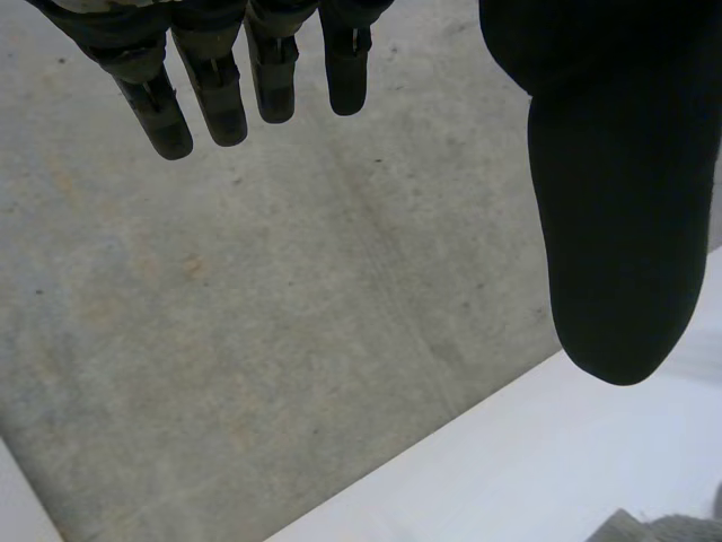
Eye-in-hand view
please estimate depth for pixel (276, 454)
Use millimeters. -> 666 millimeters
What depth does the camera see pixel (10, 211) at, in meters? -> 0.605 meters
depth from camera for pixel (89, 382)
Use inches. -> 24.3 inches
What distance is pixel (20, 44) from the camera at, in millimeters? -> 618 millimeters
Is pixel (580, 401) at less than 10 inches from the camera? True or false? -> False
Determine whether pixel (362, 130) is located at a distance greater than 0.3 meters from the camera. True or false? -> True
